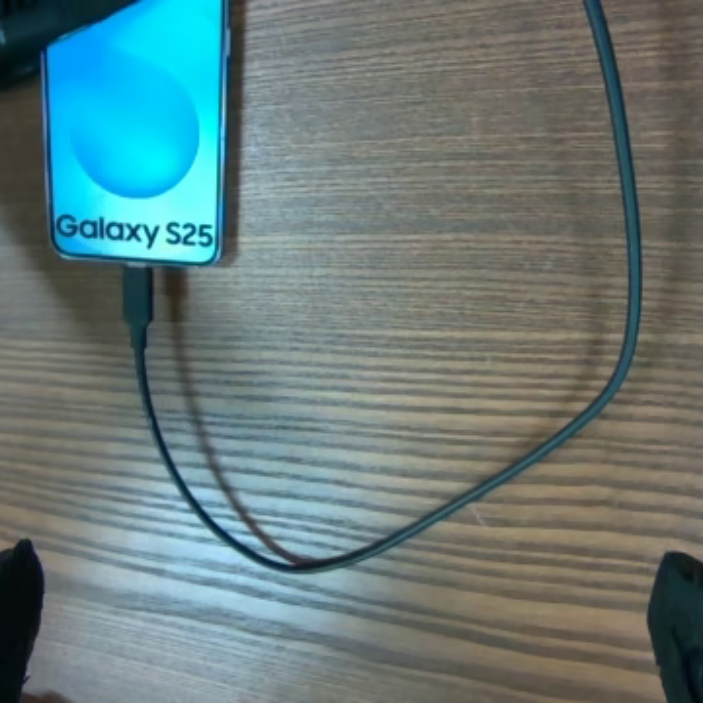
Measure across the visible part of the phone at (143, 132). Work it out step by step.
Physical size ≈ 7.2 cm
Endpoints: (45, 132), (223, 132)
Apparent size = 223 - 45 = 178 px
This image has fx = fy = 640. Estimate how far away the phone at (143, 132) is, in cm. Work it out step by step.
Depth = focal length * physical size / apparent size = 640 * 7.2 / 178 = 25.9 cm
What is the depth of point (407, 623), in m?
0.266
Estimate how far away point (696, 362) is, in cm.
20.4
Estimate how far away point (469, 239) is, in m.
0.223
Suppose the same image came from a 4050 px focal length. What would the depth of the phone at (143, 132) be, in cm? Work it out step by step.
Depth = focal length * physical size / apparent size = 4050 * 7.2 / 178 = 163.8 cm
